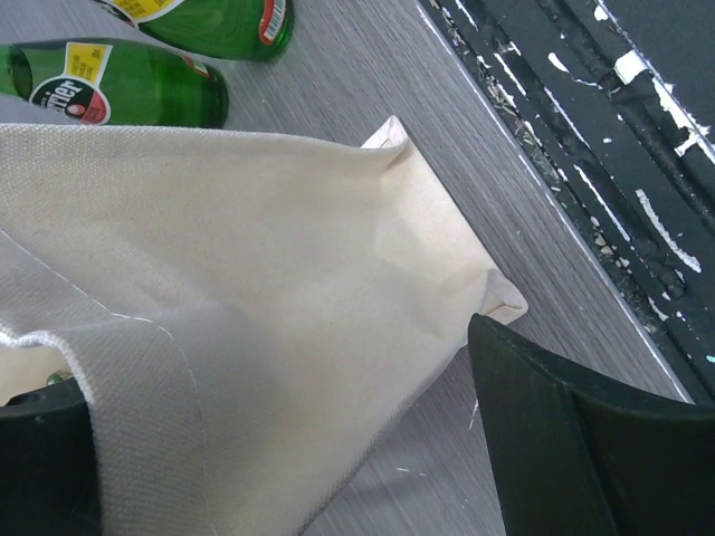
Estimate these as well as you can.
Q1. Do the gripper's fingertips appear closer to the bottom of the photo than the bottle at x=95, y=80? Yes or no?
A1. yes

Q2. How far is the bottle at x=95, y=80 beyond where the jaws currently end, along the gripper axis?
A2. 18.9 cm

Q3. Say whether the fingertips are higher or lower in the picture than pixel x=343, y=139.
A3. lower

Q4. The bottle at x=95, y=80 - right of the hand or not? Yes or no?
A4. no

